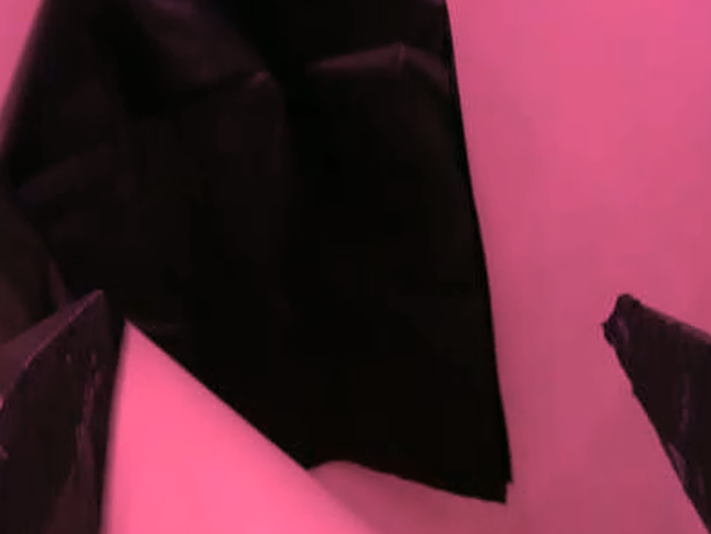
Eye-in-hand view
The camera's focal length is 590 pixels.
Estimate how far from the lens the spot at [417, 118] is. approximately 352 mm
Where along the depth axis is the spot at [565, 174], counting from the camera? approximately 413 mm
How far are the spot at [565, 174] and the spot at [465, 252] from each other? approximately 90 mm
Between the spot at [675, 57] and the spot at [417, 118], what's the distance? approximately 171 mm
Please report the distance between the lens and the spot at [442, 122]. approximately 351 mm
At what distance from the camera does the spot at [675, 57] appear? approximately 392 mm
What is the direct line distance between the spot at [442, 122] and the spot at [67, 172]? approximately 231 mm
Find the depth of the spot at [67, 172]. approximately 355 mm
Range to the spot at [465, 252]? approximately 375 mm
